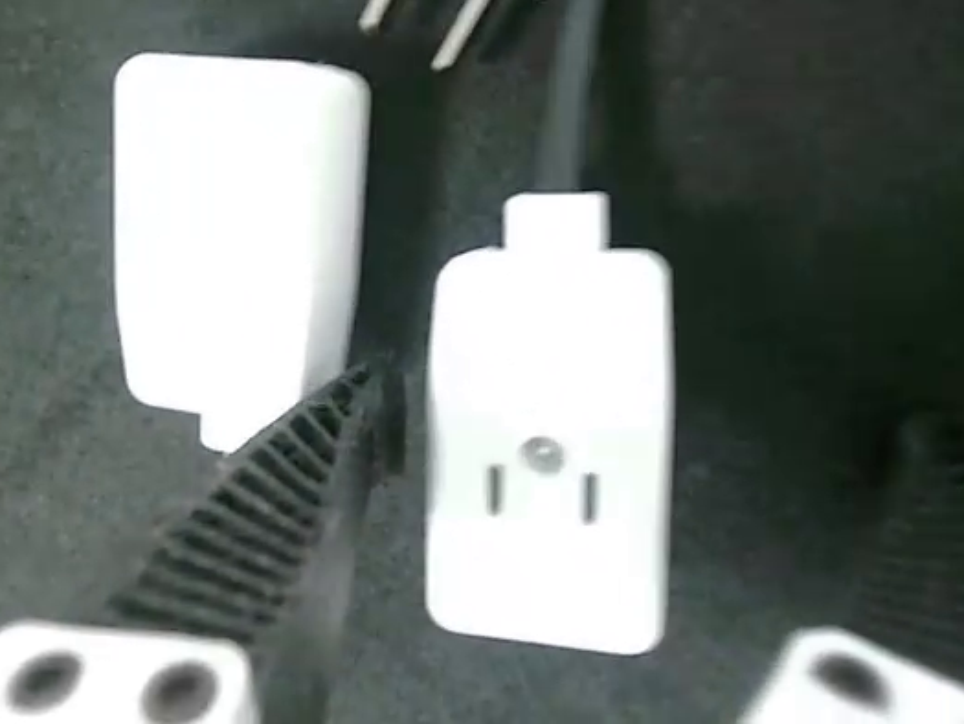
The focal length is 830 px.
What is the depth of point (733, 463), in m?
0.140
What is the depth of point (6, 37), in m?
0.155
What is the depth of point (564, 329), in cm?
11.5
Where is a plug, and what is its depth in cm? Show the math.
Pixel: (551, 397)
Opposite edges: (428, 421), (672, 424)
Size in the image = sqrt((672 - 428)**2 + (424 - 421)**2) = 244 px
Physical size ~ 3.3 cm
Depth = focal length * physical size / size in the image = 830 * 3.3 / 244 = 11.2 cm
